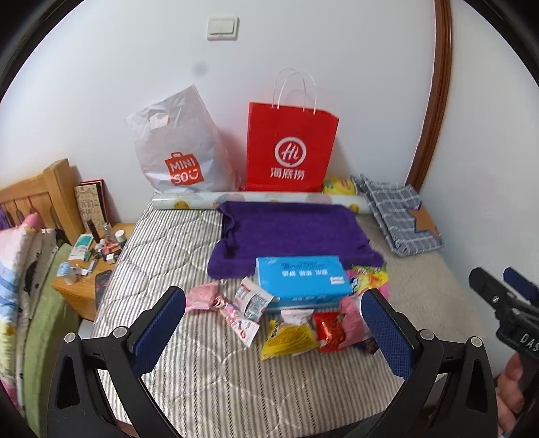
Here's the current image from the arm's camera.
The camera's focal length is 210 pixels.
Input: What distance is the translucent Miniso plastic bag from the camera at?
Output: 45 centimetres
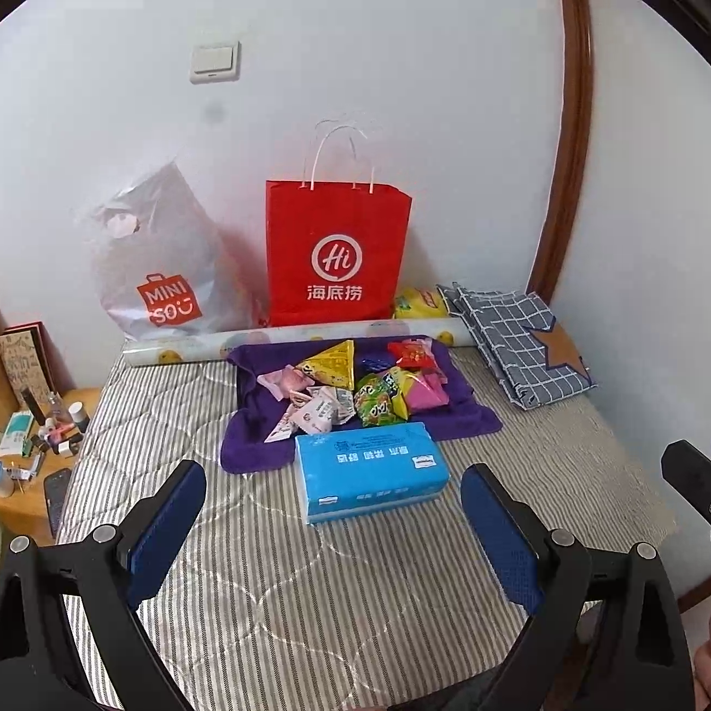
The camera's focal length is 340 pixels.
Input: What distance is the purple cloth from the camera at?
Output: 43 centimetres
